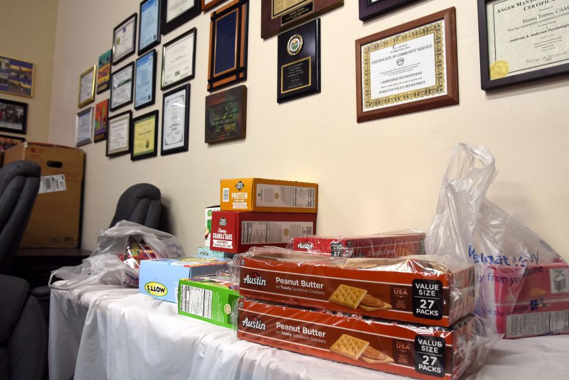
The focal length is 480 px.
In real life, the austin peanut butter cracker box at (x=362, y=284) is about 0.362 m long.
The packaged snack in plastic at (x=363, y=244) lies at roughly 0.967 m from the camera.
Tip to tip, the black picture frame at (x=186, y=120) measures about 0.262 m.
